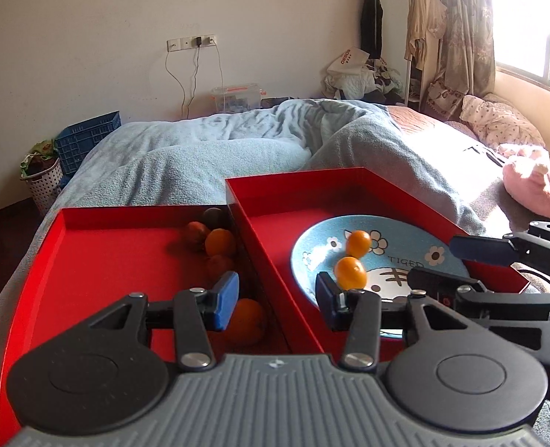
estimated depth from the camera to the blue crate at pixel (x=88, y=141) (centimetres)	142
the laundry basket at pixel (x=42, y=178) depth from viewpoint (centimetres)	128
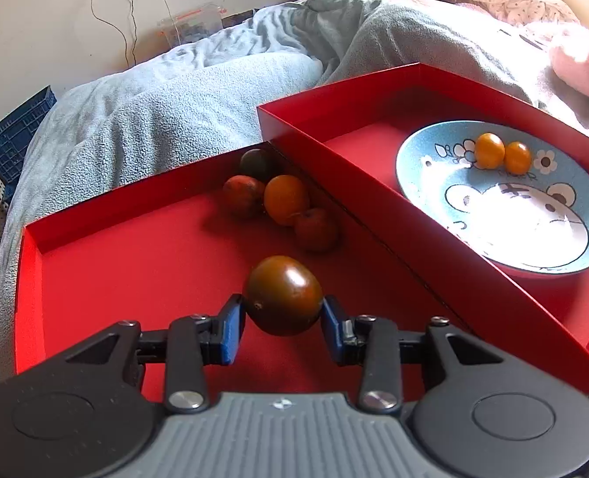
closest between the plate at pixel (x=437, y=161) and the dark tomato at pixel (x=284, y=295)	dark tomato
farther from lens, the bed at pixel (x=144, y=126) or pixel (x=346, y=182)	bed at pixel (x=144, y=126)
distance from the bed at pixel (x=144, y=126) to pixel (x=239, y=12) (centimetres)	191
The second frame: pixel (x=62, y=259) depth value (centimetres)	23
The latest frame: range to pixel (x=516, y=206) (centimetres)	24
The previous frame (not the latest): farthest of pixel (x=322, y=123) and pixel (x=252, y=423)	pixel (x=322, y=123)
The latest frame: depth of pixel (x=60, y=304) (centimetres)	20
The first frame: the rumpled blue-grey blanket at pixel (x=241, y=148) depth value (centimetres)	56
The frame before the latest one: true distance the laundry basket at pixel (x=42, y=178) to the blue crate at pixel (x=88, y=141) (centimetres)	40
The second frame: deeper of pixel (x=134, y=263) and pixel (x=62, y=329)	pixel (x=134, y=263)
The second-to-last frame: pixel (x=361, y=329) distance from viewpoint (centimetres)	7
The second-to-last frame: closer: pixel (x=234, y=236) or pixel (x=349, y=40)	pixel (x=234, y=236)
